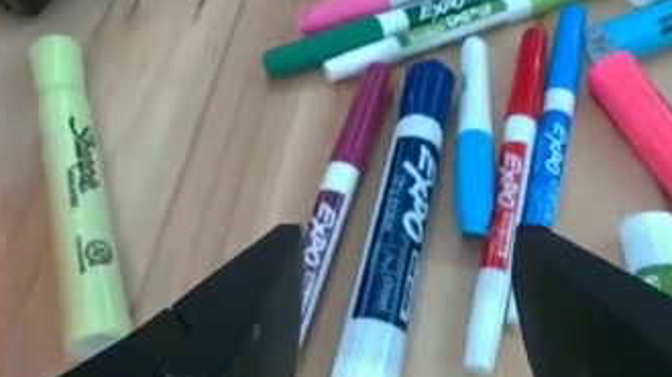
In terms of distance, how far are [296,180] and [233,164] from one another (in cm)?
2.3

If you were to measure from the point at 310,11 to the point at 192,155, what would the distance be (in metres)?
0.074

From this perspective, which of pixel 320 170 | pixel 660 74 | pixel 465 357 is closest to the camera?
pixel 465 357

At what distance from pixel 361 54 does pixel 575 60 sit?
0.080 meters

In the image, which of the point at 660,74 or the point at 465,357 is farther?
the point at 660,74

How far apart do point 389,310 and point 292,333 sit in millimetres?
95

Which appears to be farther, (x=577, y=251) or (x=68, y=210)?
(x=68, y=210)

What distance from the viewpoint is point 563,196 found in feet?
0.733

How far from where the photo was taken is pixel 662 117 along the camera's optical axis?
22.1cm

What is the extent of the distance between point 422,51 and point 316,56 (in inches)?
1.64

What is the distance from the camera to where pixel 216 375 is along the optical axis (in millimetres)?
62

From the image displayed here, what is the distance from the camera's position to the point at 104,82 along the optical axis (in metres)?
0.247

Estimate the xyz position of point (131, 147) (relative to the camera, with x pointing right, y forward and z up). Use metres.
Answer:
(-0.071, 0.232, 0.015)

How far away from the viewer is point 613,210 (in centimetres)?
22.1

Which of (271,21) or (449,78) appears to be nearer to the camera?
(449,78)

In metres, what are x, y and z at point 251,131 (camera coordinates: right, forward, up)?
(-0.030, 0.236, 0.021)

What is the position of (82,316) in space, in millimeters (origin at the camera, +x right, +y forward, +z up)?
(-70, 186, -35)

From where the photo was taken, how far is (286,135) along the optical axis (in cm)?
23.6

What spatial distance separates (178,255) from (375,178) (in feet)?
0.229

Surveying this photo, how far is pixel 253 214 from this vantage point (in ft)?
0.719

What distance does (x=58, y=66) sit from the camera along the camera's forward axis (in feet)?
0.751

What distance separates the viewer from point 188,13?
0.266 metres

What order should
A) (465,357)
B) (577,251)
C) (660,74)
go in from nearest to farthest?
(577,251)
(465,357)
(660,74)
